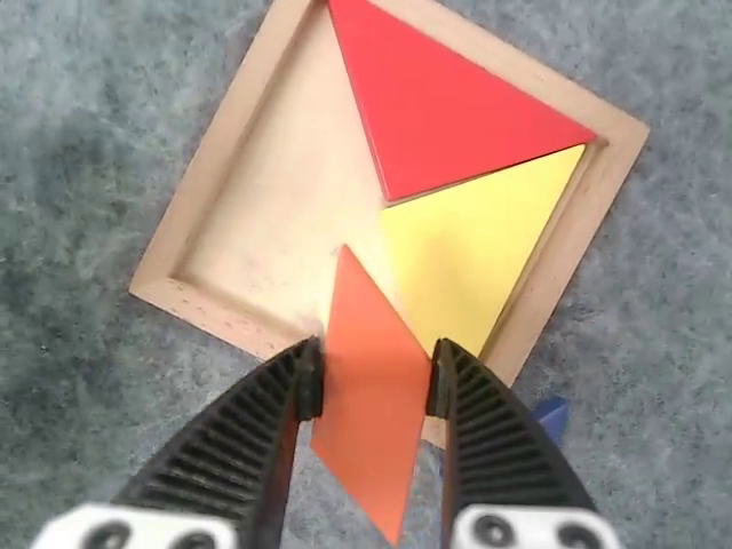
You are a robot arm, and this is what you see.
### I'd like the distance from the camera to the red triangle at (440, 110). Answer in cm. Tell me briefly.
Depth: 16.3 cm.

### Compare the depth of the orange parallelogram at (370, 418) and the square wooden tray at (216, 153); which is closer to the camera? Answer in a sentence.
The orange parallelogram is nearer.

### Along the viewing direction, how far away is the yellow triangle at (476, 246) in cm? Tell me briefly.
16.6 cm, roughly.

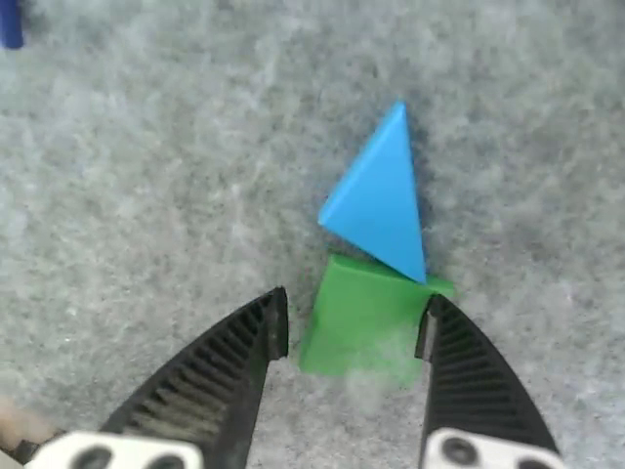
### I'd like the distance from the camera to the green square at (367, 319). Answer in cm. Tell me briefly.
Depth: 12.6 cm.

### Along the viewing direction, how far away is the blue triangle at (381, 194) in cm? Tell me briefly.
10.7 cm, roughly.

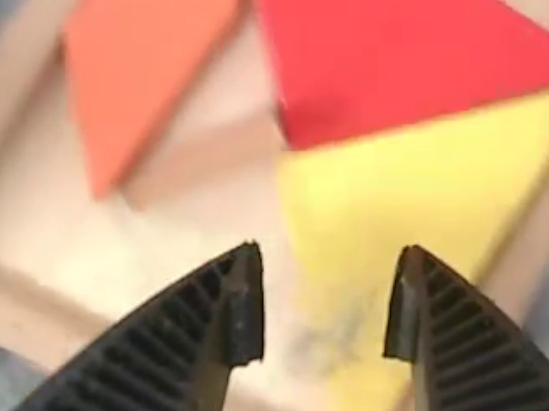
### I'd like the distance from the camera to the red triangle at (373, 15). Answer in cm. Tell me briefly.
Depth: 15.4 cm.

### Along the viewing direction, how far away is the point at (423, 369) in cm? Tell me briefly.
10.2 cm, roughly.

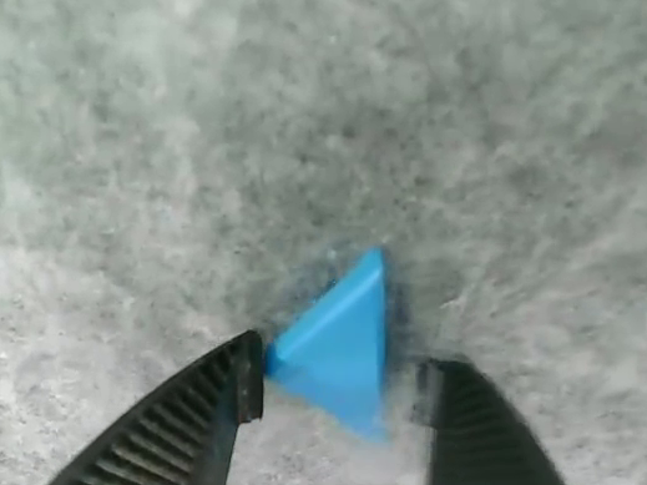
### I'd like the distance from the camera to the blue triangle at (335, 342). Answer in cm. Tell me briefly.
Depth: 10.3 cm.

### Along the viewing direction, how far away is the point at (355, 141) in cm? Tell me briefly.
9.1 cm, roughly.

